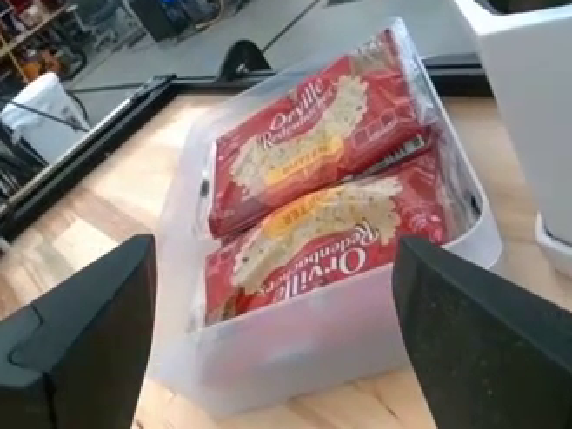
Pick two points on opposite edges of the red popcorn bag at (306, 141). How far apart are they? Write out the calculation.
Actual span: about 15.4 cm
Edge pixels: (211, 199), (417, 74)
Span in the image = sqrt((417 - 211)^2 + (199 - 74)^2) = 241 px
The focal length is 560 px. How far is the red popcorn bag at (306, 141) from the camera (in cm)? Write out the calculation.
Distance = focal length * actual span / span in the image = 560 * 15.4 / 241 = 35.8 cm
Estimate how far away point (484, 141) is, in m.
0.370
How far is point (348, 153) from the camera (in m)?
0.333
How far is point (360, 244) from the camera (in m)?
0.273
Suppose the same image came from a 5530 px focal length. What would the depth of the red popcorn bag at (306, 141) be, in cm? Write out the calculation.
Distance = focal length * actual span / span in the image = 5530 * 15.4 / 241 = 353.4 cm
